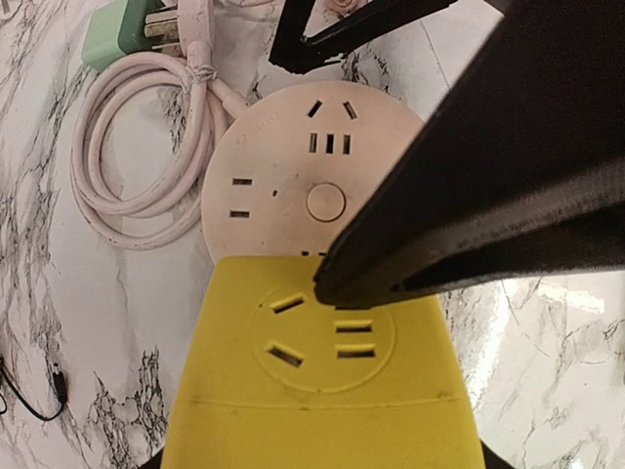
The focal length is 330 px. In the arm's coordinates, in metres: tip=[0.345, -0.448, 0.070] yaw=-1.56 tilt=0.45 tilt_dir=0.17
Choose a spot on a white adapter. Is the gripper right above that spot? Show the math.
White adapter: pixel (305, 156)
Spot straight below the gripper: (331, 353)
Error right in the picture: about -0.007 m
Error up in the picture: about 0.087 m
Picture right, in the arm's axes = (cos(yaw), sin(yaw)) = (cos(-1.56), sin(-1.56)) = (0.011, -1.000)
Picture up, in the arm's axes = (-sin(yaw), cos(yaw)) = (1.000, 0.011)
Move = error right * picture right + error up * picture up = -0.007 * (0.011, -1.000) + 0.087 * (1.000, 0.011) = (0.087, 0.008) m
New position = tip + move = (0.345, -0.448) + (0.087, 0.008) = (0.432, -0.440) m
Distance to move = sqrt(0.087^2 + 0.008^2) = 0.087 m
Lined up (within 0.02 m)? 0.087 >= 0.02, so no
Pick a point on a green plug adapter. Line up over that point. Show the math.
Green plug adapter: pixel (115, 36)
Spot straight below the gripper: (331, 353)
Error right in the picture: about -0.113 m
Error up in the picture: about 0.169 m
Picture right, in the arm's axes = (cos(yaw), sin(yaw)) = (cos(-1.56), sin(-1.56)) = (0.011, -1.000)
Picture up, in the arm's axes = (-sin(yaw), cos(yaw)) = (1.000, 0.011)
Move = error right * picture right + error up * picture up = -0.113 * (0.011, -1.000) + 0.169 * (1.000, 0.011) = (0.168, 0.115) m
New position = tip + move = (0.345, -0.448) + (0.168, 0.115) = (0.513, -0.333) m
Distance to move = sqrt(0.168^2 + 0.115^2) = 0.204 m
Lined up before moving (within 0.02 m)? 0.204 >= 0.02, so no
